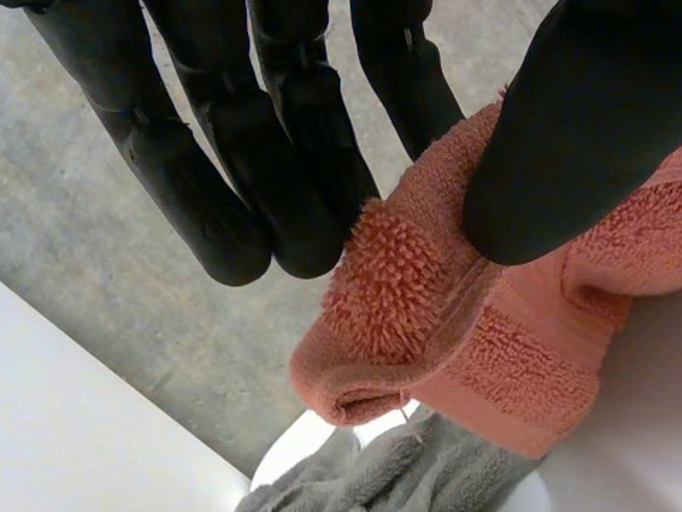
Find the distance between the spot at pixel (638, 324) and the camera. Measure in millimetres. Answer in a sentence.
The range from the camera to the spot at pixel (638, 324) is 292 mm.

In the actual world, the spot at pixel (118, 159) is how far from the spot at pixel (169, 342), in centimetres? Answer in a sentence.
The spot at pixel (118, 159) and the spot at pixel (169, 342) are 19.2 cm apart.

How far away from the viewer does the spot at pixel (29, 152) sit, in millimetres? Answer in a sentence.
From the viewpoint of this photo, the spot at pixel (29, 152) is 549 mm away.

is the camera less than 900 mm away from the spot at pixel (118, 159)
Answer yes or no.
Yes

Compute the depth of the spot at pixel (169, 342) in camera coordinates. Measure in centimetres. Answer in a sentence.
The camera sees the spot at pixel (169, 342) at a depth of 59.1 cm.

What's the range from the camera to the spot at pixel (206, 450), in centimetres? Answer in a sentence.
The spot at pixel (206, 450) appears at a camera distance of 58.8 cm.

